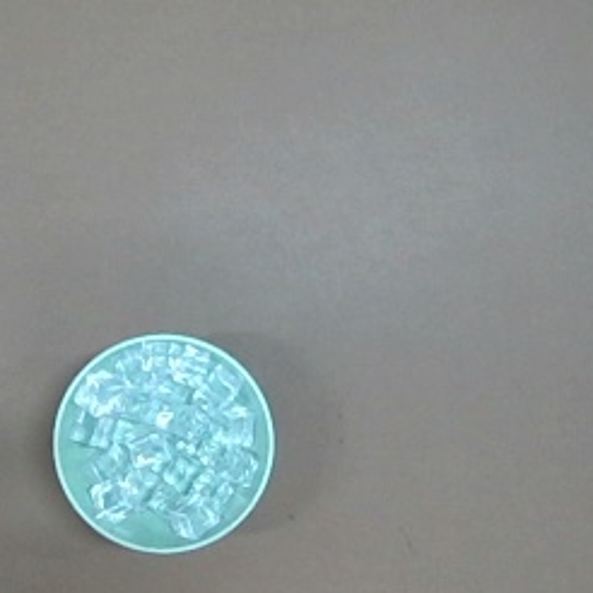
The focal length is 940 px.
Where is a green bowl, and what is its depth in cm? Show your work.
Location: (148, 533)
Edge pixels: (163, 333), (163, 553)
Apparent span = 553 − 333 = 220 px
True span ≈ 13.8 cm
Distance from the camera = focal length × true span / apparent span = 940 × 13.8 / 220 = 59.0 cm
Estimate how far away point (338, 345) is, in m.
0.621
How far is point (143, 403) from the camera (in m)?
0.590
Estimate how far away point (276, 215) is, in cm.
61.6
